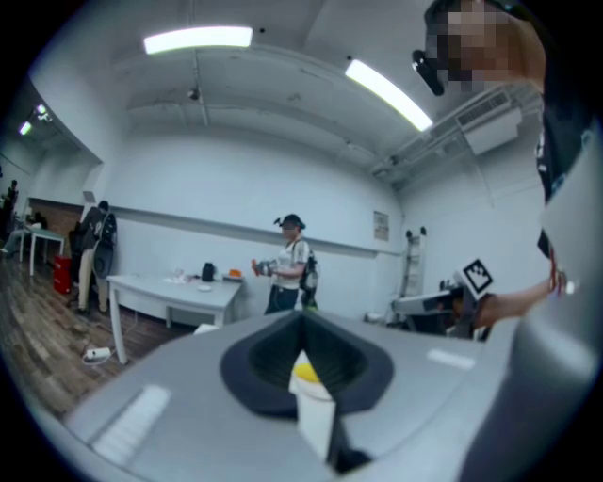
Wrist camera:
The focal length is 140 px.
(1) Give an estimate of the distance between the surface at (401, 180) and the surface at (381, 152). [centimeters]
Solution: I get 98.5 centimeters.
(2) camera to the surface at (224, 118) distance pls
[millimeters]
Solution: Somewhere near 1676 millimeters.
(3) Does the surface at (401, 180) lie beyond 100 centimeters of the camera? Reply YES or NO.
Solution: YES.
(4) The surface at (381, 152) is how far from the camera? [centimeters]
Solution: Close to 220.2 centimeters.
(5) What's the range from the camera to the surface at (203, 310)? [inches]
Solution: Its depth is about 29.7 inches.
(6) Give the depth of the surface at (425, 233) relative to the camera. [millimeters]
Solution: It's about 2203 millimeters away.
